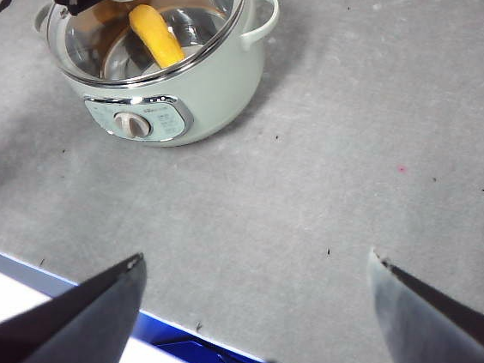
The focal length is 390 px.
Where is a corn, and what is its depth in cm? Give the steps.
Pixel: (155, 35)
Edges: (143, 43), (168, 27)
Apparent size = sqrt((168 - 143)^2 + (43 - 27)^2) = 30 px
Actual size: about 3.7 cm
Depth = focal length * actual size / apparent size = 390 * 3.7 / 30 = 48.1 cm
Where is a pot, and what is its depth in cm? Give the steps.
Pixel: (213, 78)
Edges: (57, 66), (263, 66)
Apparent size = 263 - 57 = 206 px
Actual size: about 23.6 cm
Depth = focal length * actual size / apparent size = 390 * 23.6 / 206 = 44.7 cm
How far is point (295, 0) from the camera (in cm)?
59.7
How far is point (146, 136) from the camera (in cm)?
45.6
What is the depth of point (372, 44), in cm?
54.1
